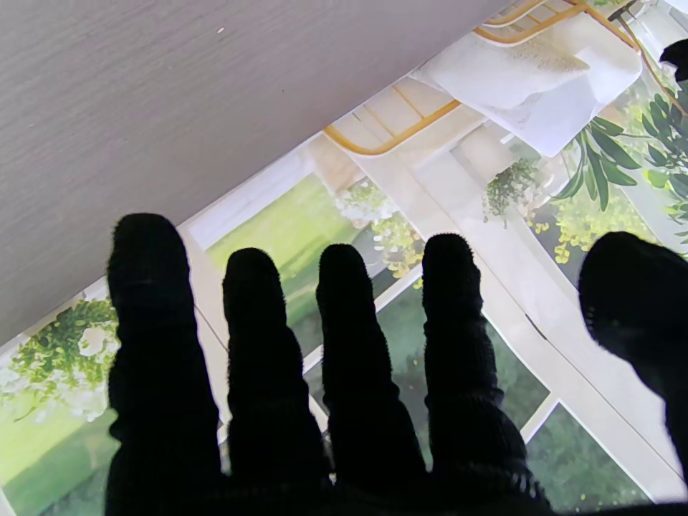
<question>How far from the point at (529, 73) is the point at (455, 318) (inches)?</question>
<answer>23.7</answer>
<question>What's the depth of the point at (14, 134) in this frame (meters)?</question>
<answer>0.208</answer>
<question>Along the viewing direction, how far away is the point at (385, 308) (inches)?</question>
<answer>17.9</answer>
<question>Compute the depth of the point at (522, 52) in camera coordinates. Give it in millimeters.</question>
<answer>592</answer>
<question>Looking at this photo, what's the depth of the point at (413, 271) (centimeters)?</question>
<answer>47.0</answer>
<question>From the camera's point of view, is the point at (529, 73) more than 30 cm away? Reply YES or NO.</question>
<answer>YES</answer>
